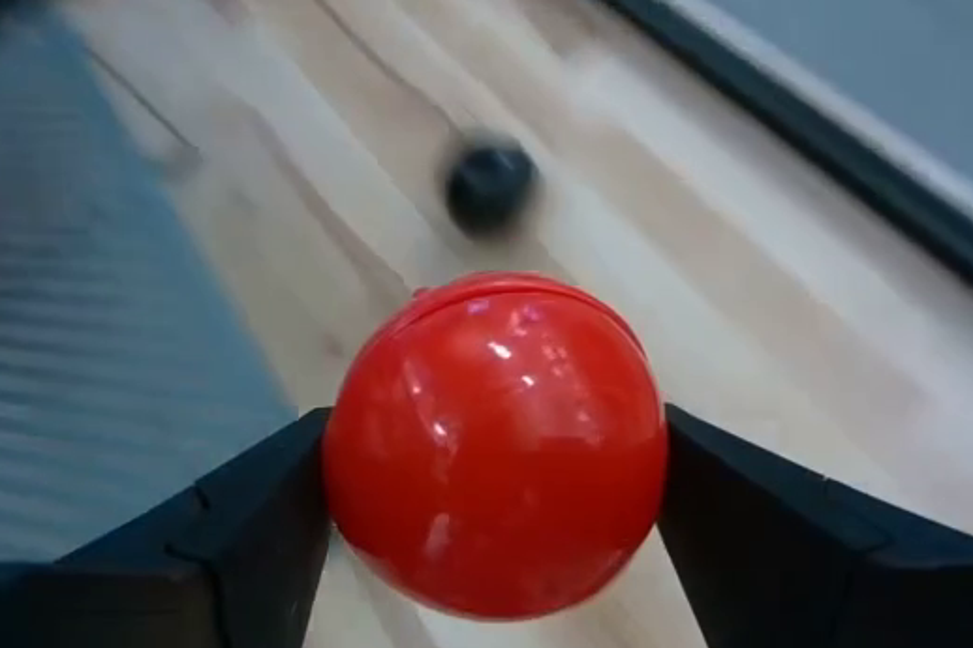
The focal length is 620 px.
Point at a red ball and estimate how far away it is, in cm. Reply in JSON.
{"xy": [494, 446], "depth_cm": 8.1}
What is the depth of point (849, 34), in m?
0.364
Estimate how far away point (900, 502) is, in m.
0.274
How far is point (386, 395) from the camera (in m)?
0.085
